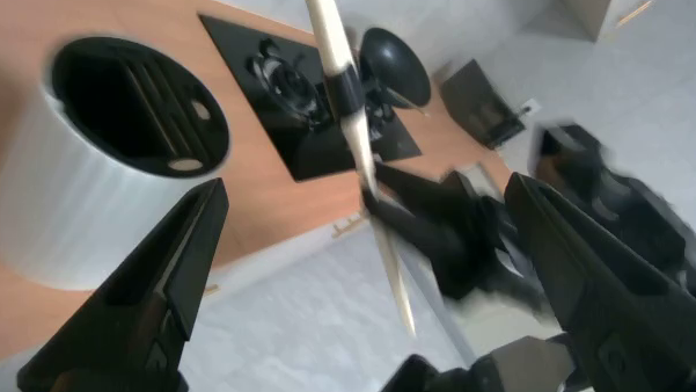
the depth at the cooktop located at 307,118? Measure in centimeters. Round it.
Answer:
90 centimeters
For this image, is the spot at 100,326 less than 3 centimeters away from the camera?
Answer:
no
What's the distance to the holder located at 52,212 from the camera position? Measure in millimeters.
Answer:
299 millimeters
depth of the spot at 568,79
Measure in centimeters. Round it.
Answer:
190 centimeters
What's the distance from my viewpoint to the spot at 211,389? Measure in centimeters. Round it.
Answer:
120 centimeters
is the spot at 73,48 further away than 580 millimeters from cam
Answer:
no
